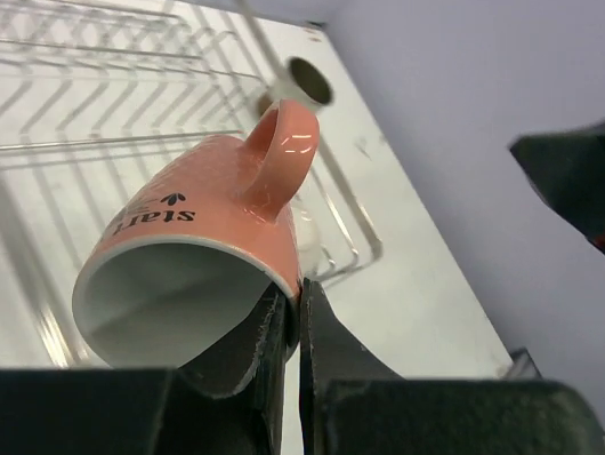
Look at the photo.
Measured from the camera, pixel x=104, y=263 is 12.8 centimeters away.
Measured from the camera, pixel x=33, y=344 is 32.4 centimeters away.
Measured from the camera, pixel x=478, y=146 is 77.3 centimeters away.
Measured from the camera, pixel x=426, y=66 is 80.5 centimeters away.
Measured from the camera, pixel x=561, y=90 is 67.9 centimeters away.
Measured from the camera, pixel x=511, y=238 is 76.7 centimeters away.
